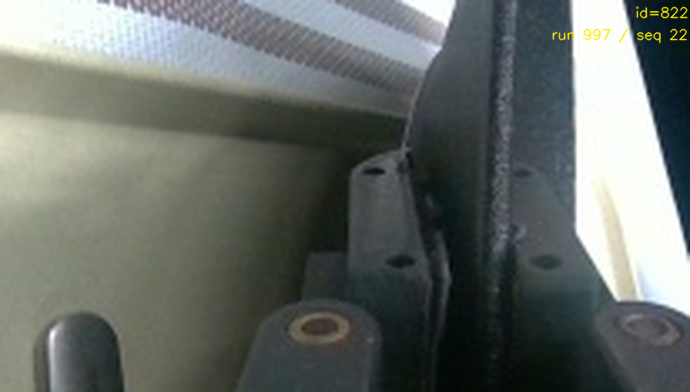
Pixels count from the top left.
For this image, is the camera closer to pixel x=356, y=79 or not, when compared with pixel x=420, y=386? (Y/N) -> N
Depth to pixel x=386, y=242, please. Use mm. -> roughly 94 mm
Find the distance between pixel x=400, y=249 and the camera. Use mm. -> roughly 92 mm
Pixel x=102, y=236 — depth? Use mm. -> roughly 122 mm
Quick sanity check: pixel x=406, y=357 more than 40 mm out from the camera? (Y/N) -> Y
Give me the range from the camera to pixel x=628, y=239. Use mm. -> roughly 408 mm
